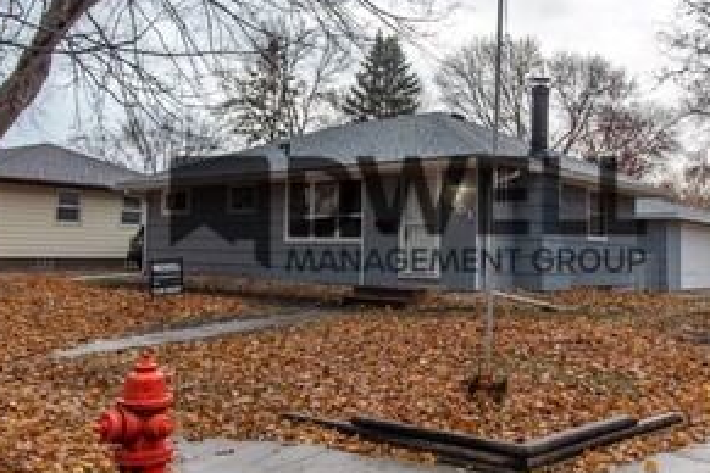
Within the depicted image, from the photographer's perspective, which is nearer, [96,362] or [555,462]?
[555,462]

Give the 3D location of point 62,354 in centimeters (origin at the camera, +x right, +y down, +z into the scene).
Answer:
(-342, 139, 938)

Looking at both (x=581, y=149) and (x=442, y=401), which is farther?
(x=581, y=149)

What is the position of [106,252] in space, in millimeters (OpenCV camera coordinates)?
(-7849, 475, 25096)

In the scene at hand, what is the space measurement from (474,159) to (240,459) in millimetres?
8818

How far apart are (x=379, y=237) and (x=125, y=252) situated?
1320 centimetres

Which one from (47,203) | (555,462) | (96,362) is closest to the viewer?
(555,462)

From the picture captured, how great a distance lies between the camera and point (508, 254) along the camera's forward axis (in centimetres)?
1479

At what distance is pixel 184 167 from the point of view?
1798 centimetres

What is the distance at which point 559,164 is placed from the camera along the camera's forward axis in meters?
14.6

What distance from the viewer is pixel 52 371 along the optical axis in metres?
8.20

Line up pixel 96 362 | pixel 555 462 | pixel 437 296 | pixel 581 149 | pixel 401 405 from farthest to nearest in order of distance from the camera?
pixel 581 149 > pixel 437 296 > pixel 96 362 > pixel 401 405 > pixel 555 462

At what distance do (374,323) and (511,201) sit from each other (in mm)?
4750

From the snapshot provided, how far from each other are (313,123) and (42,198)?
1857 centimetres

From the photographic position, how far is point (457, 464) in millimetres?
5163

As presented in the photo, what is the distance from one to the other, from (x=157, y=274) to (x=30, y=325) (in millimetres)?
3301

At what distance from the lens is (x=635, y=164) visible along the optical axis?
38.2 metres

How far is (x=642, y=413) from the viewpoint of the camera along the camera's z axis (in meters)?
6.39

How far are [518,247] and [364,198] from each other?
125 inches

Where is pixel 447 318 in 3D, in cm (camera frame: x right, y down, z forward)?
(142, 122, 1143)

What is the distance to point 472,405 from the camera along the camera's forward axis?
21.2ft

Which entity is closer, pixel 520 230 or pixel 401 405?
pixel 401 405

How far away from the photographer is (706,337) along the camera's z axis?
35.0 ft
